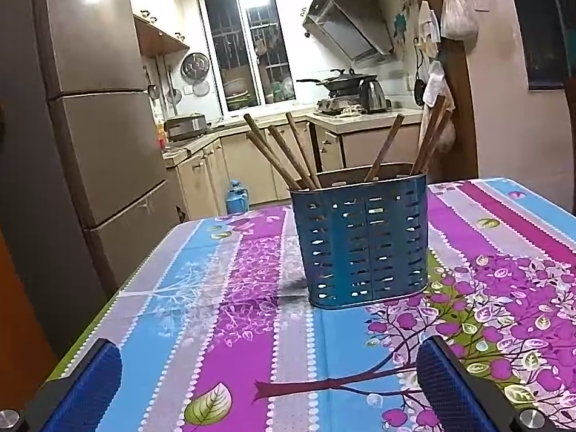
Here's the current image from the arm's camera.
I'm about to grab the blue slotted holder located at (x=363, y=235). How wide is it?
About 143 millimetres across.
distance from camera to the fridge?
Close to 710 millimetres.
